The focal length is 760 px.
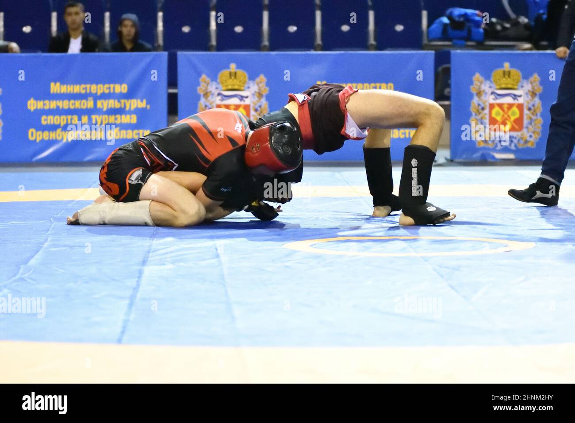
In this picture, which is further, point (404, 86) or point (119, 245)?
point (404, 86)

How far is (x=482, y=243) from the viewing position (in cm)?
372

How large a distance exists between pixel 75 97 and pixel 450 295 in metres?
6.41

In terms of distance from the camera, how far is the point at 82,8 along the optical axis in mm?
9492

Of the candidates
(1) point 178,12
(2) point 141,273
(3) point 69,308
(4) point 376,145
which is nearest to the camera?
(3) point 69,308

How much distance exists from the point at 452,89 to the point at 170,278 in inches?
241

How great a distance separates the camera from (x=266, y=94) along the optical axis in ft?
27.2

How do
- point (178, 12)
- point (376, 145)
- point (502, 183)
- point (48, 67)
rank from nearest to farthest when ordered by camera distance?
point (376, 145) → point (502, 183) → point (48, 67) → point (178, 12)

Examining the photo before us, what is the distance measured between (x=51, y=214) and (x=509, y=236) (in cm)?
285

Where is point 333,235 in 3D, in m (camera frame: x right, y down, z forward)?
(0.25, 0.13, 4.07)

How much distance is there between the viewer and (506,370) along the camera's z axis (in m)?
1.94

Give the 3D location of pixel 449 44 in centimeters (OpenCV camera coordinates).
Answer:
(222, -230, 1041)

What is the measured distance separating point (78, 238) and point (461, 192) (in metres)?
3.26

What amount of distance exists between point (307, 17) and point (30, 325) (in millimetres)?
8923

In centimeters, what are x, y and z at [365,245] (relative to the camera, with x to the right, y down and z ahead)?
(38, 17, 372)

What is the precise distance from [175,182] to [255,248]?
35.3 inches

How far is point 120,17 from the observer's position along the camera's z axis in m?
10.6

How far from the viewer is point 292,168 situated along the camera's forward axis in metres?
4.12

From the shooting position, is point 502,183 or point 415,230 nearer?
point 415,230

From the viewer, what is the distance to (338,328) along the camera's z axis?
2.30m

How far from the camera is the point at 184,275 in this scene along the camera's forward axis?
9.94 ft

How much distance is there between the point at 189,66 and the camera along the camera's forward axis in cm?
836
